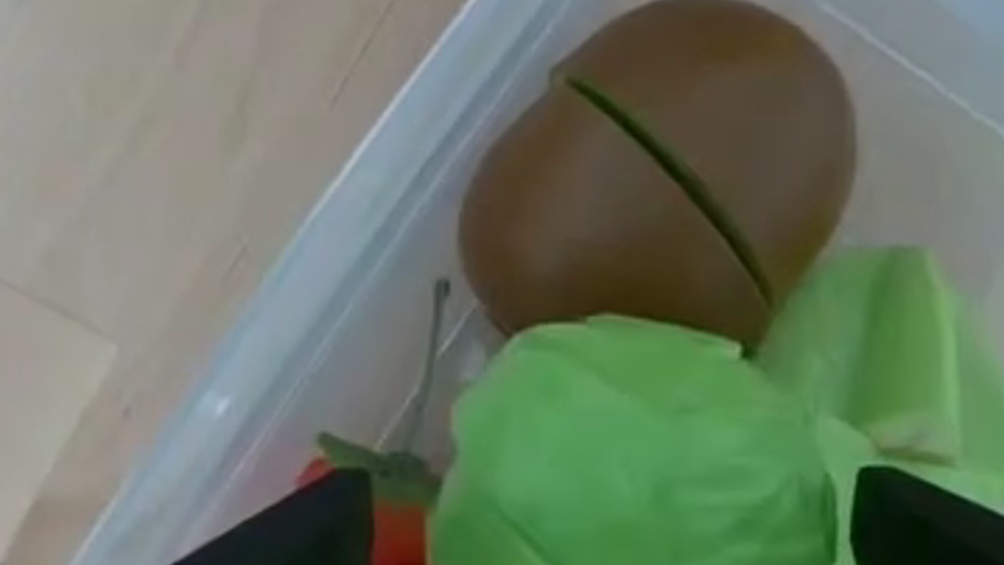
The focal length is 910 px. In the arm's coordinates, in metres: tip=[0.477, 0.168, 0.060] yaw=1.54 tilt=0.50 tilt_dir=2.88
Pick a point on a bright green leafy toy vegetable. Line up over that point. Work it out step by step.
Bright green leafy toy vegetable: at (633, 518)
Going straight down, the gripper lands at: (622, 516)
Gap right in the picture ≈ 0.000 m
Gap up in the picture ≈ 0.000 m
Picture right, in the arm's axes = (cos(yaw), sin(yaw)) = (cos(1.54), sin(1.54)) = (0.031, 1.000)
Picture up, in the arm's axes = (-sin(yaw), cos(yaw)) = (-1.000, 0.031)
Move = gap right × picture right + gap up × picture up = 0.000 × (0.031, 1.000) + 0.000 × (-1.000, 0.031) = (0.000, 0.000) m
Goal = tip + move = (0.477, 0.168) + (0.000, 0.000) = (0.477, 0.168) m
Distance to move = √(0.000² + 0.000²) = 0.000 m
Lined up to begin with (within 0.02 m)? 0.000 < 0.02, so yes
